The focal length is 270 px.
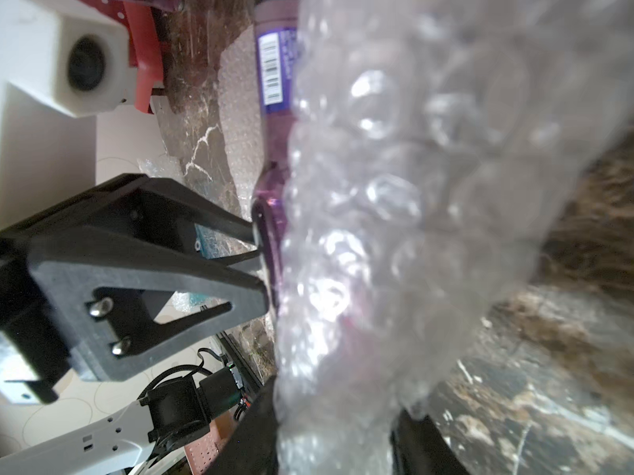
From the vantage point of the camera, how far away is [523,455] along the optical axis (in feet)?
0.329

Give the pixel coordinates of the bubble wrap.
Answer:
(387, 205)

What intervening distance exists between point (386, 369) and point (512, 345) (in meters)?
0.060

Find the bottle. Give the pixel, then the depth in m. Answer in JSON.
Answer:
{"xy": [274, 70], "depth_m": 0.101}

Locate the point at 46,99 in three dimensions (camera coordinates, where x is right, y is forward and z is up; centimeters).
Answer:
(-9.2, 9.8, 4.4)

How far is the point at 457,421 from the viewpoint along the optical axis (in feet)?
0.404

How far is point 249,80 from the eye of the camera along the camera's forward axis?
0.678 ft

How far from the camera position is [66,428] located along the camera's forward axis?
638mm

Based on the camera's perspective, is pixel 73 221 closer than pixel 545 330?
No

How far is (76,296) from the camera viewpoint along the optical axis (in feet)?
0.344

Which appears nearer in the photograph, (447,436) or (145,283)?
(145,283)

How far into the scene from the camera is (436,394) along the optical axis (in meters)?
0.130

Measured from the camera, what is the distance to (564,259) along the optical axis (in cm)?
7.5

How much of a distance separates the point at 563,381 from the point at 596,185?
0.198 ft

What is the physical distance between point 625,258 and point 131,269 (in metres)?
0.155

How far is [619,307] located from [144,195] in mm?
199

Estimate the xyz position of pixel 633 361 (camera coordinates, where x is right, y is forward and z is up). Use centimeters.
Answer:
(8.8, 6.8, -3.2)

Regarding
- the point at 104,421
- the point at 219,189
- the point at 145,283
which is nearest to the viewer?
the point at 145,283

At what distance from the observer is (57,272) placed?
0.326 ft
